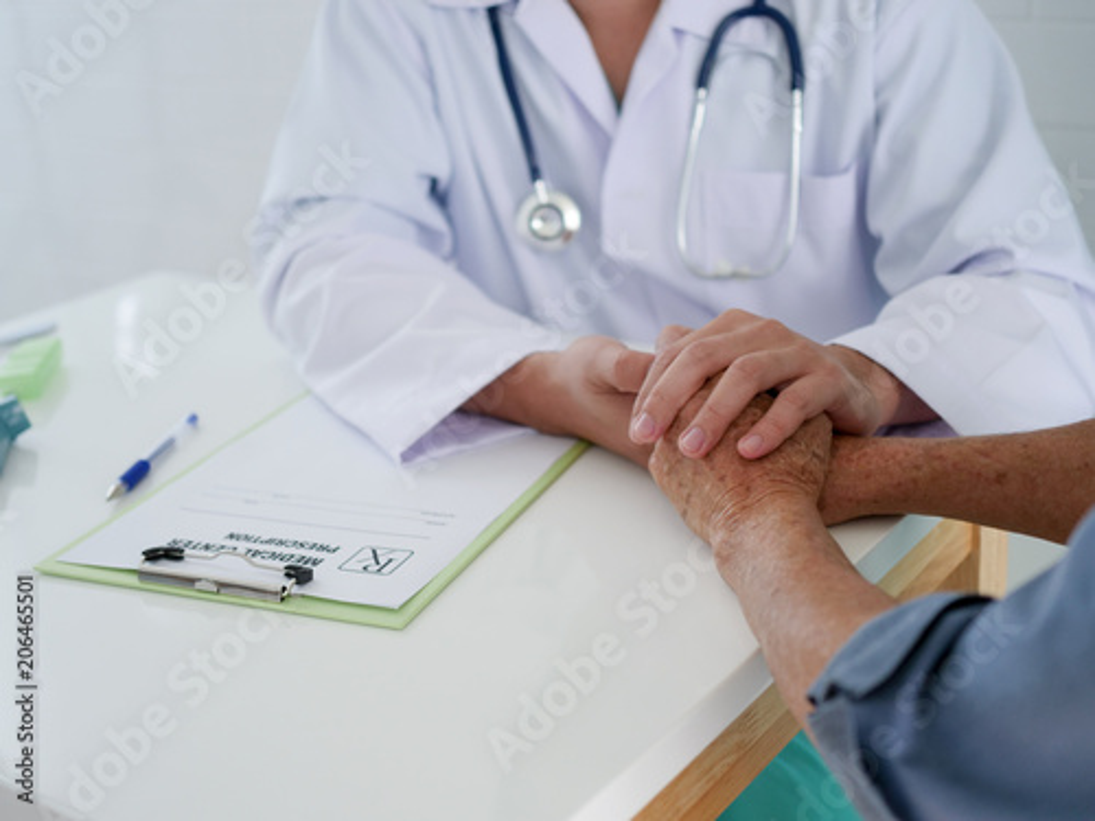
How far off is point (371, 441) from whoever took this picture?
115.5 centimetres.
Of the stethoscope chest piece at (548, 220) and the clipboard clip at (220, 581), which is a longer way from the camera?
The stethoscope chest piece.
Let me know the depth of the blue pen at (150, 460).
113.4 centimetres.
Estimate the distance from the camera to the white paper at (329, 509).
105.5 centimetres.
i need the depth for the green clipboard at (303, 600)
95.8 centimetres.
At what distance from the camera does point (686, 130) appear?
131.8 centimetres.
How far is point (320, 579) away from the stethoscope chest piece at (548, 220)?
46.5 centimetres.
